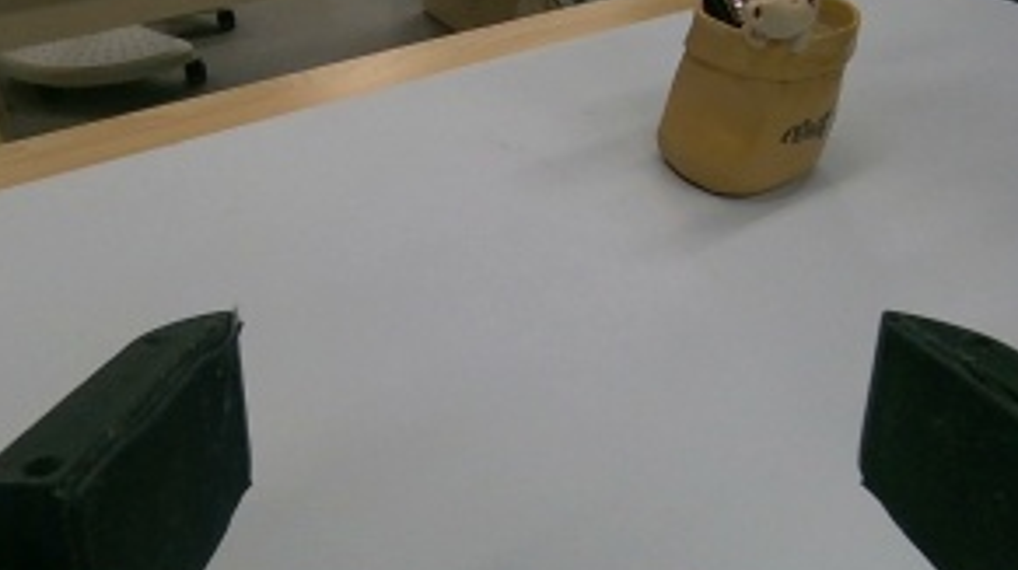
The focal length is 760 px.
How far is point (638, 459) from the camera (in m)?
0.250
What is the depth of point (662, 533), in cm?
22.9
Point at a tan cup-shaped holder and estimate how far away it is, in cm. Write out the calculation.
Location: (750, 99)
Edges: (681, 65), (835, 111)
Apparent size = sqrt((835 - 681)^2 + (111 - 65)^2) = 161 px
True size: about 7.4 cm
Depth = focal length * true size / apparent size = 760 * 7.4 / 161 = 34.9 cm
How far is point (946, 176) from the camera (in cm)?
38.2
